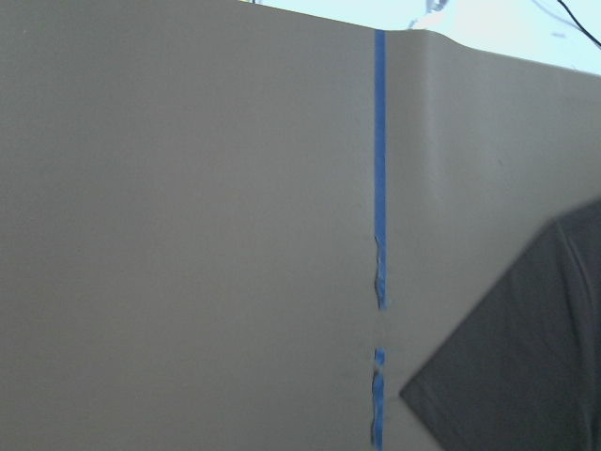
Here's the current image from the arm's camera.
How far does the camera sit from point (x=136, y=378)?
1: 0.050 m
2: 0.082 m
3: 0.223 m
4: 0.135 m

3

What's the distance to point (x=439, y=138) from the camera position?
1: 0.077 m
2: 0.148 m
3: 0.285 m

3

Point (x=409, y=307): less than 0.1 m from camera?
1: Yes
2: No

2

How much distance separates the camera from point (x=331, y=308)?
1: 0.425 m
2: 0.726 m
3: 0.249 m
4: 1.240 m

3

Taking depth into account, what's the distance between point (x=331, y=308) and point (x=20, y=322)?
1: 0.049 m
2: 0.295 m
3: 0.090 m
4: 0.163 m

4

